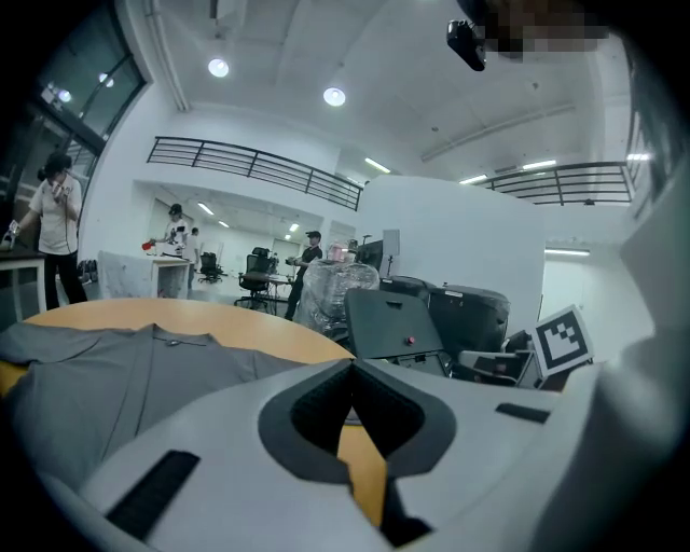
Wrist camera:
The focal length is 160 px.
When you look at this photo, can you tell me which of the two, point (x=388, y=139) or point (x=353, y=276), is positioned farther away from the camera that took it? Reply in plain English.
Point (x=388, y=139) is further.
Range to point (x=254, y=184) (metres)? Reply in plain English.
The camera is 3.3 m from point (x=254, y=184).
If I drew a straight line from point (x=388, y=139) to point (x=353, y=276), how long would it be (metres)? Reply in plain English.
6.0 m or so.
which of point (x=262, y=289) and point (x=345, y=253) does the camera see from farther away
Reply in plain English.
Point (x=262, y=289) is deeper.
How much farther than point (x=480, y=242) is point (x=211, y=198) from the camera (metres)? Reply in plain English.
1.9 m.
